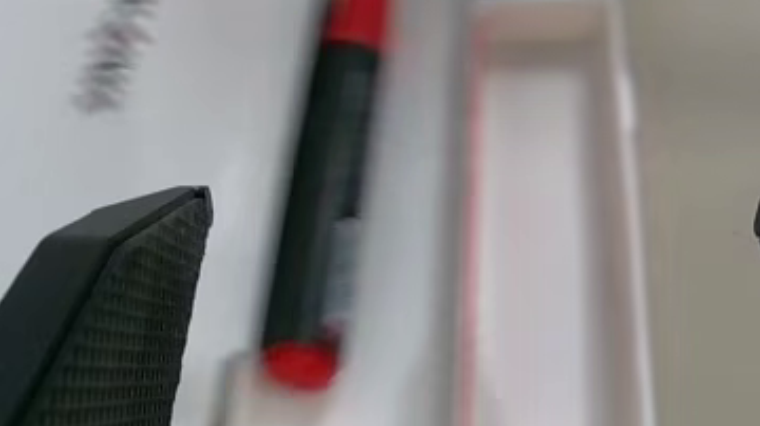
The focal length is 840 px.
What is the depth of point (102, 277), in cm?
7.0
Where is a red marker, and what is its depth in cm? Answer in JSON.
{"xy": [317, 241], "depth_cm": 19.3}
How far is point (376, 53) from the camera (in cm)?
23.0
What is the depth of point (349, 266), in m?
0.196
